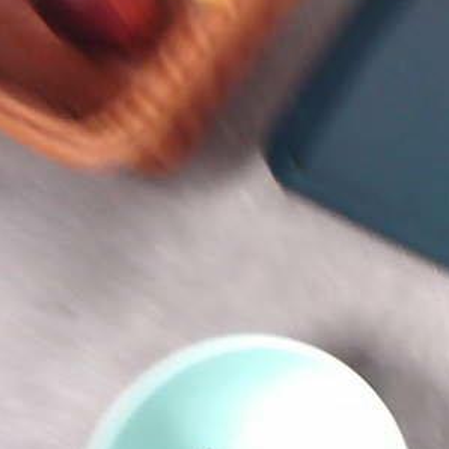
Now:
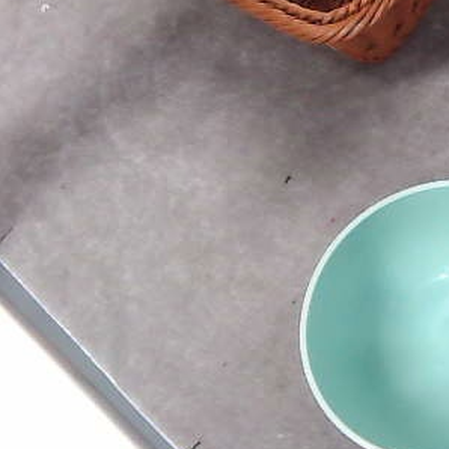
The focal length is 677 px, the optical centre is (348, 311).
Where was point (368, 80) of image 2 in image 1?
[156, 194]
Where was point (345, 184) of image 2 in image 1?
[137, 319]
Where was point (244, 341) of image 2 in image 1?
out of view
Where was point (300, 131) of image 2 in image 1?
[81, 256]
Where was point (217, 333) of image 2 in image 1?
out of view
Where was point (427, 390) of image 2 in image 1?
out of view
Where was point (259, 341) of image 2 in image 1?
out of view
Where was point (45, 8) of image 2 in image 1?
out of view
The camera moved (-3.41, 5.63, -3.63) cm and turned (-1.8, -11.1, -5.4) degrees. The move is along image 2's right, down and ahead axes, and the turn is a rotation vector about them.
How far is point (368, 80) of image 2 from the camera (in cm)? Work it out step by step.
Match in image 1: (156, 194)
Lens distortion: small
With the camera's turn undone = (156, 194) rotated by (1.8, 11.1, 5.4) degrees = (303, 165)
Parallax in y = 165 - 80 = 85 px
Pixels from centre = 165 - 311 = -146 px
Depth = (focal length · move down - pixels from centre · move ahead) / parallax = (677 · 5.63 - (-146) · (-3.63)) / 85 = (3811.51 - 529.98) / 85 = 3281.53 / 85 = 38.6 cm
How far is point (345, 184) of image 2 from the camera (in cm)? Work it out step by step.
Match in image 1: (137, 319)
Lens distortion: small
With the camera's turn undone = (137, 319) rotated by (1.8, 11.1, 5.4) degrees = (275, 285)
Parallax in y = 285 - 184 = 101 px
Pixels from centre = 285 - 311 = -26 px
Depth = (focal length · move down - pixels from centre · move ahead) / parallax = (677 · 5.63 - (-26) · (-3.63)) / 101 = (3811.51 - 94.38) / 101 = 3717.13 / 101 = 36.8 cm
